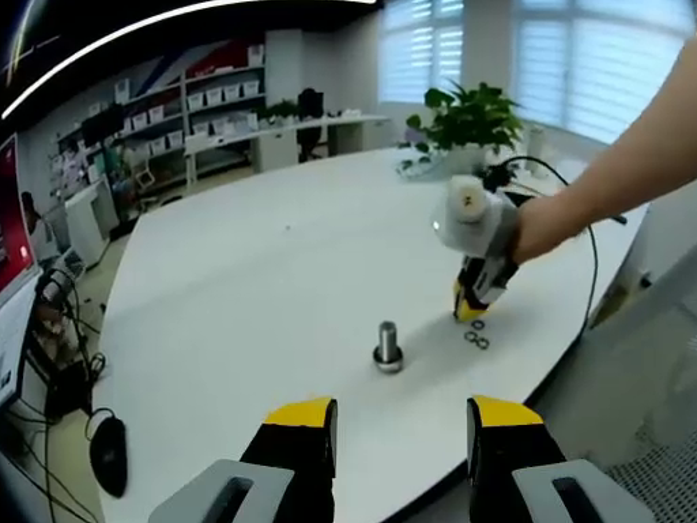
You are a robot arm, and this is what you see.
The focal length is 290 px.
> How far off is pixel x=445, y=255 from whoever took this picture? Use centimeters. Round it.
53 centimeters
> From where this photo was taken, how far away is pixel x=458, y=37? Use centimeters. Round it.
236 centimeters
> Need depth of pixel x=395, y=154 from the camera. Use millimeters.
1283 millimeters
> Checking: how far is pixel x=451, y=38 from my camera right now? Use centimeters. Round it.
245 centimeters
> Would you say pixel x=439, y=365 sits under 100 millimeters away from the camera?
No
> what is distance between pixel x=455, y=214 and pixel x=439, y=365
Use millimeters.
187 millimeters
